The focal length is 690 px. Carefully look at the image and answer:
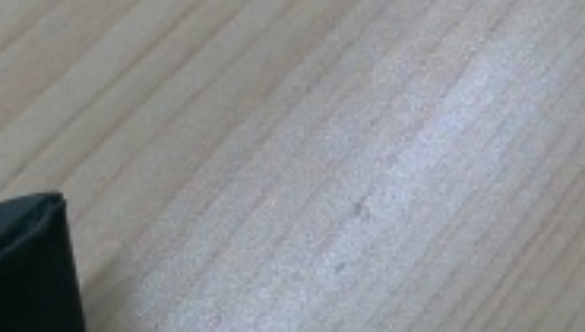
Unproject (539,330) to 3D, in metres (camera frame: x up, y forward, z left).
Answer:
(-0.023, 0.093, -0.035)

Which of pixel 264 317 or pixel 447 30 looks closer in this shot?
pixel 264 317

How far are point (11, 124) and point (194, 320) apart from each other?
0.046 meters

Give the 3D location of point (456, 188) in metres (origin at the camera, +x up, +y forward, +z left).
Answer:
(-0.003, 0.104, -0.026)

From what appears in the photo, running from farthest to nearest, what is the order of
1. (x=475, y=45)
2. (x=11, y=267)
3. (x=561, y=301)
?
(x=475, y=45)
(x=561, y=301)
(x=11, y=267)

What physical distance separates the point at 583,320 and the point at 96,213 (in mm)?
74

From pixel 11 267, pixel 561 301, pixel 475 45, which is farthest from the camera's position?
pixel 475 45

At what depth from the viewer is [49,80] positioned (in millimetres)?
120

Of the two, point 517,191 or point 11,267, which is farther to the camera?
point 517,191

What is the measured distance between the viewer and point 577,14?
0.118 metres

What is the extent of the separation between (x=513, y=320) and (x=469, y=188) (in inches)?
0.85

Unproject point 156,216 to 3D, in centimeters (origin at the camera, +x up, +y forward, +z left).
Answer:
(-0.8, 10.7, 2.0)

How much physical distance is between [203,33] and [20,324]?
6.3 cm

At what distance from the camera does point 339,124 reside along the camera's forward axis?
11.1 centimetres

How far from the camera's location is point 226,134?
0.368 ft

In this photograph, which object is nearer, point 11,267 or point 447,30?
point 11,267

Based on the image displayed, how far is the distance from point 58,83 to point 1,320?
0.184 ft

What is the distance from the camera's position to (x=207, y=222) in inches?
4.15

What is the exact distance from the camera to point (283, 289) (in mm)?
99

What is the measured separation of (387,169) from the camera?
0.351 ft

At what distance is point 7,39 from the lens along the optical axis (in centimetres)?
12.5

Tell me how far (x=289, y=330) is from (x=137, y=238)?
0.089 feet

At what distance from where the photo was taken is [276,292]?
99 mm
